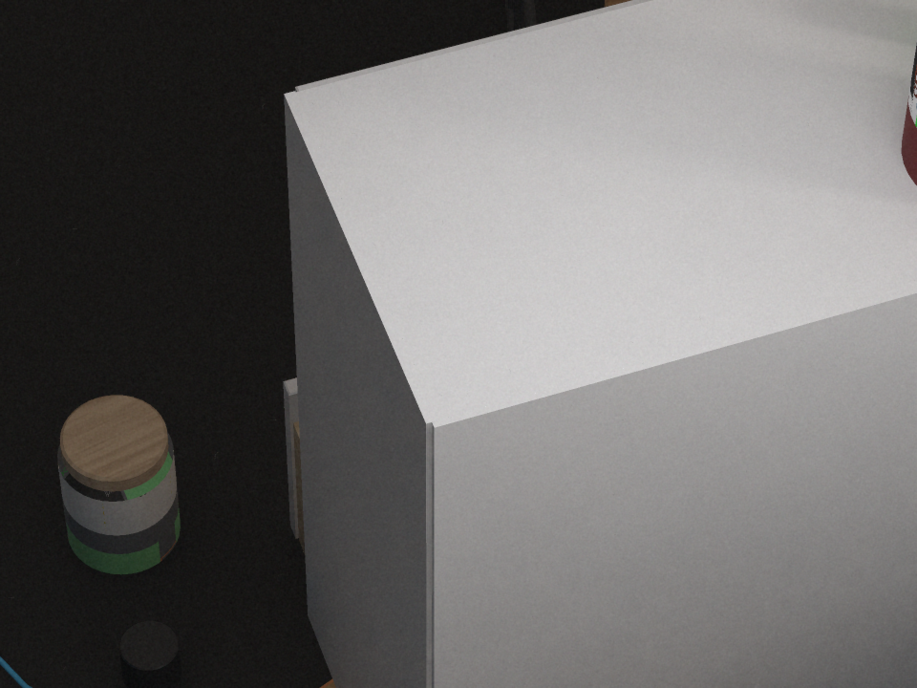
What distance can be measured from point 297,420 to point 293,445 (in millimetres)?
26

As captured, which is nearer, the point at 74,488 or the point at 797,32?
the point at 797,32

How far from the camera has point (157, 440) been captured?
8.009ft

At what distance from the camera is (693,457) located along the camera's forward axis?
204.6cm

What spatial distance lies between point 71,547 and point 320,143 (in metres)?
0.548

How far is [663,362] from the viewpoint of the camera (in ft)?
6.461

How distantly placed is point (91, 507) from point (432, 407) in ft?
1.805

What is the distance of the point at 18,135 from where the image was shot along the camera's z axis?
108.05 inches

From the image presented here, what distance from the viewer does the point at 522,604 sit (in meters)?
2.102

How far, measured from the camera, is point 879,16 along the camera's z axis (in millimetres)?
2120

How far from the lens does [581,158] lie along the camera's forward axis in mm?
2055

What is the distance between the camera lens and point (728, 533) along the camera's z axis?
211.9cm

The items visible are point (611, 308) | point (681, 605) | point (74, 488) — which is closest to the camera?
point (611, 308)

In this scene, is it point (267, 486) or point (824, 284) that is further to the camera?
point (267, 486)

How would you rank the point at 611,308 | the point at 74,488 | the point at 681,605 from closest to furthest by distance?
1. the point at 611,308
2. the point at 681,605
3. the point at 74,488

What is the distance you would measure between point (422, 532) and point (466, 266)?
5.76 inches

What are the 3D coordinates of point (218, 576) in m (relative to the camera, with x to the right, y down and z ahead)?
(-0.159, 0.154, 2.509)

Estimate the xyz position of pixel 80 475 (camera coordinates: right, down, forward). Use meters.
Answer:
(-0.243, 0.084, 2.429)

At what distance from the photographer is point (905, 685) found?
2.324m

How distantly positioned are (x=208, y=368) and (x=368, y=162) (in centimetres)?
58.8

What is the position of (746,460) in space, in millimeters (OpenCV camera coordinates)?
(158, 63, 2067)

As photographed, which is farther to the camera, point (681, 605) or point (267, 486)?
point (267, 486)

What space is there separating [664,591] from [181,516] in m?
0.498
